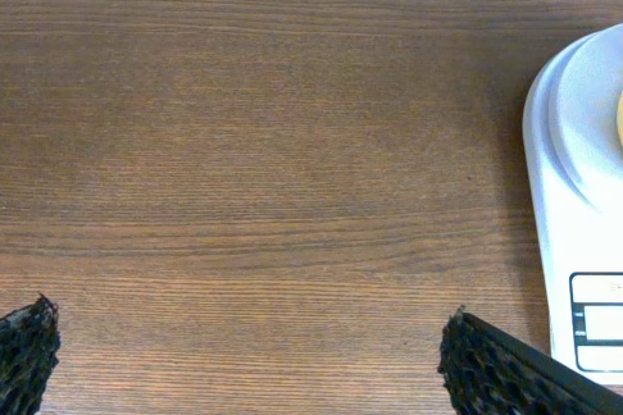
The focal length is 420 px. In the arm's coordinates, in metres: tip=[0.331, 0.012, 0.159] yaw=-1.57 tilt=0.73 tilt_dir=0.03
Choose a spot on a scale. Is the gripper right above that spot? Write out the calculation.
Scale: at (599, 205)
Spot straight below the gripper: (264, 312)
Error right in the picture ≈ 0.197 m
Error up in the picture ≈ 0.061 m
Picture right, in the arm's axes = (cos(yaw), sin(yaw)) = (cos(-1.57), sin(-1.57)) = (0.001, -1.000)
Picture up, in the arm's axes = (-sin(yaw), cos(yaw)) = (1.000, 0.001)
Move = error right × picture right + error up × picture up = 0.197 × (0.001, -1.000) + 0.061 × (1.000, 0.001) = (0.061, -0.197) m
New position = tip + move = (0.331, 0.012) + (0.061, -0.197) = (0.392, -0.185) m
Length of the move = √(0.061² + (-0.197)²) = 0.206 m
Lined up (within 0.02 m)? 0.206 ≥ 0.02, so no
